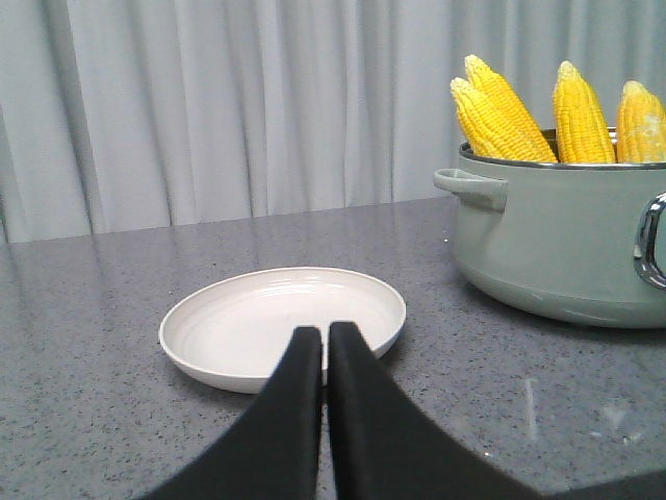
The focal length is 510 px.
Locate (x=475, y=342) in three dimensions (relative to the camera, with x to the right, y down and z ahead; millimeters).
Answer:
(121, 90, 408)

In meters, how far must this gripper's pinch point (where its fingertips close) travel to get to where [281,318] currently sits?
0.338

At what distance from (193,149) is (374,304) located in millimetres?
464

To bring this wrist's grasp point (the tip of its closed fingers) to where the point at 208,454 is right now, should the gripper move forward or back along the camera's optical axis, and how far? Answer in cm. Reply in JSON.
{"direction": "back", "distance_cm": 5.2}

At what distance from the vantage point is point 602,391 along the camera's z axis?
337 mm

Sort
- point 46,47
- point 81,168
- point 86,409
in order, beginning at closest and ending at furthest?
1. point 86,409
2. point 46,47
3. point 81,168

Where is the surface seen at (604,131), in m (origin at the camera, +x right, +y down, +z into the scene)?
(0.277, -0.094, 0.509)

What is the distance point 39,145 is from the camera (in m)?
0.763

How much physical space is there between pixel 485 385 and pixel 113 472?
23.9cm

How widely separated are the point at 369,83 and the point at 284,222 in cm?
26.3

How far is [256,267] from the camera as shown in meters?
0.616

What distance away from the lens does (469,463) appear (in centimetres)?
6.6

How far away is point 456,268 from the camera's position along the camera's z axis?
1.847ft

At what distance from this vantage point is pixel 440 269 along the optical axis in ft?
1.846

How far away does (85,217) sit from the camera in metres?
0.809

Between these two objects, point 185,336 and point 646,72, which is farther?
point 646,72

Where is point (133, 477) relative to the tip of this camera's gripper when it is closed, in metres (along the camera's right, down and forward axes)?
(-0.106, 0.111, 0.172)

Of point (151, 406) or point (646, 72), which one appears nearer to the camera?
point (151, 406)

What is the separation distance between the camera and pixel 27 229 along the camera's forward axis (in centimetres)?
79.9

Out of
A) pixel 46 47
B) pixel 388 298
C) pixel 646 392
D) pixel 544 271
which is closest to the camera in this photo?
pixel 646 392

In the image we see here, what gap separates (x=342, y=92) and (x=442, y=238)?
0.303m

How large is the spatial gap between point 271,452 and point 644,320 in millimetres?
393

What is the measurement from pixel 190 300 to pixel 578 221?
12.55 inches

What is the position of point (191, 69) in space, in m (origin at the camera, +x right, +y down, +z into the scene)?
(-0.190, -0.233, 0.763)

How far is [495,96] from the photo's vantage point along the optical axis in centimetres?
50.9

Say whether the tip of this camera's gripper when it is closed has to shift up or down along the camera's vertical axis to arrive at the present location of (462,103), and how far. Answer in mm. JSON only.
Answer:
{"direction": "up", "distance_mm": 147}

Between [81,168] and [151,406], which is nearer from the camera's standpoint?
[151,406]
